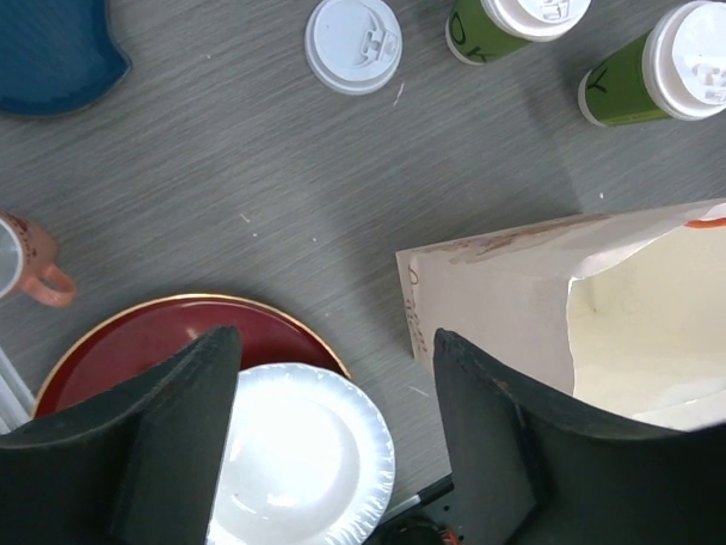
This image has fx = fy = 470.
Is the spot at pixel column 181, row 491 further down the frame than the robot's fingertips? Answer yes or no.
Yes.
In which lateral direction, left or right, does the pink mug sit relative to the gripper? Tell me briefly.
Should be left.
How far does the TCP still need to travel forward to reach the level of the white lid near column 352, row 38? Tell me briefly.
Estimated 13.7 inches.
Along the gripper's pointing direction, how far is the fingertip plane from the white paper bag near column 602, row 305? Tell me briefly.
About 8.2 inches, forward only.
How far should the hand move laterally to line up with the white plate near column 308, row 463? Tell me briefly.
Looks like 1.2 inches to the left.
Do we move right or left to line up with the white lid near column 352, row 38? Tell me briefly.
Right, judging by the image.
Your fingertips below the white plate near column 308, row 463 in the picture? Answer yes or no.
No.
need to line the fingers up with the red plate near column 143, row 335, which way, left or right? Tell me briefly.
I'm going with left.
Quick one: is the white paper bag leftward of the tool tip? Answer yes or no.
no
